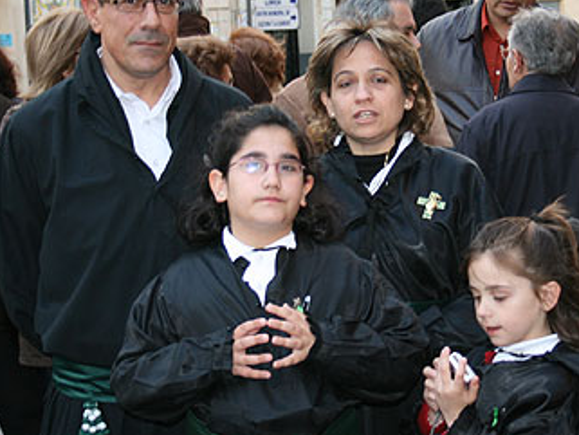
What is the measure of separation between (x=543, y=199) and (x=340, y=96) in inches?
55.5

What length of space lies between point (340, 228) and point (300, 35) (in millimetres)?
26198

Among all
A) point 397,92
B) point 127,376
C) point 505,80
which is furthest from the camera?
point 505,80

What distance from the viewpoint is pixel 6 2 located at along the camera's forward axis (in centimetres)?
2428

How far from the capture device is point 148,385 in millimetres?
3450

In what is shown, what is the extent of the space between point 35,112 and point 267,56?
13.3 ft

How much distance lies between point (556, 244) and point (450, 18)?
321cm

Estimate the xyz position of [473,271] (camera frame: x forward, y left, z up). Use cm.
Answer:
(383, -50, -15)

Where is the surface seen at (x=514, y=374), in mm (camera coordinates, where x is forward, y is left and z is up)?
(3734, -599, -417)

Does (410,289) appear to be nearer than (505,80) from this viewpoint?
Yes

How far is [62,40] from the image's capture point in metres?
5.67

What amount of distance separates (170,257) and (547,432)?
116 cm

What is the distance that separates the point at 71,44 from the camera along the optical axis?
18.6 ft

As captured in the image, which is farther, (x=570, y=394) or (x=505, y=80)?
(x=505, y=80)

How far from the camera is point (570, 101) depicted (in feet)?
17.6

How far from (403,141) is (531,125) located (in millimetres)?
1216

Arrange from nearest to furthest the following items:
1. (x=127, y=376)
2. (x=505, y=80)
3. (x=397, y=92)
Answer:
(x=127, y=376), (x=397, y=92), (x=505, y=80)

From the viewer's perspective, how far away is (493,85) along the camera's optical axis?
663 centimetres

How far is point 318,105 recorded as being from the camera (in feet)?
14.5

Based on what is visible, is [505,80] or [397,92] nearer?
[397,92]

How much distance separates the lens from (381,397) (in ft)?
11.7

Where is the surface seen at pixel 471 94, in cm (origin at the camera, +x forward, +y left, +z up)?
(659, -85, 57)

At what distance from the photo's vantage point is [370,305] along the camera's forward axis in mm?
3616
